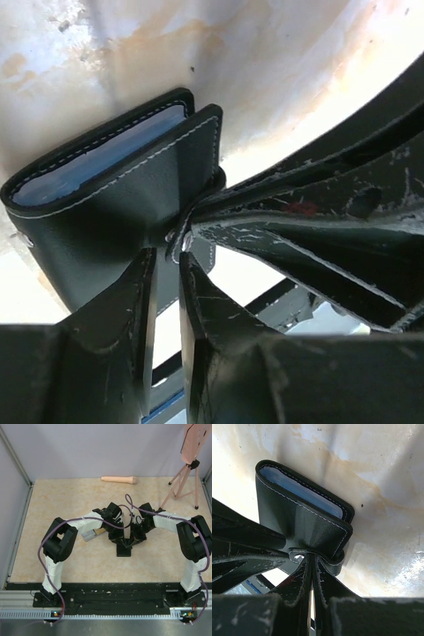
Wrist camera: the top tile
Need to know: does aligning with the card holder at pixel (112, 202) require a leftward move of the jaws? Yes.
